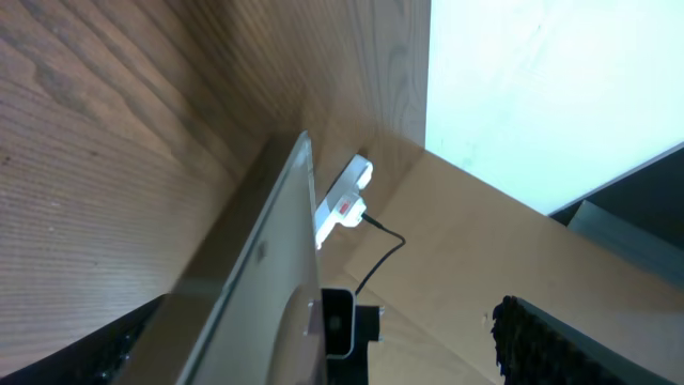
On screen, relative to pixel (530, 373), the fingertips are higher.
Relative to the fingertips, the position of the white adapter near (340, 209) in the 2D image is higher.
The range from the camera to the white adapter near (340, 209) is 0.524 metres.
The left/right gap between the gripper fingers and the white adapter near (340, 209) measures 0.007 metres left.
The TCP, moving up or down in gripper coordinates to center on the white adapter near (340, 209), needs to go 0.180 metres down.
